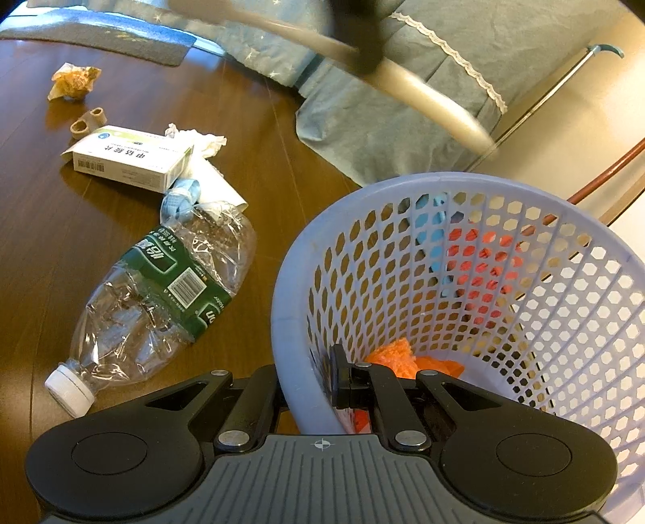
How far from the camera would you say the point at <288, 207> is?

41.3 centimetres

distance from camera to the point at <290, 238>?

37.3 centimetres

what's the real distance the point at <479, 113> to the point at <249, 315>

60.7 centimetres

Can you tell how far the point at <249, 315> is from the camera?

26.5 centimetres

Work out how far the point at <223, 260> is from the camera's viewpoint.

24.6 centimetres

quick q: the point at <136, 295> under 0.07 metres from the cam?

No

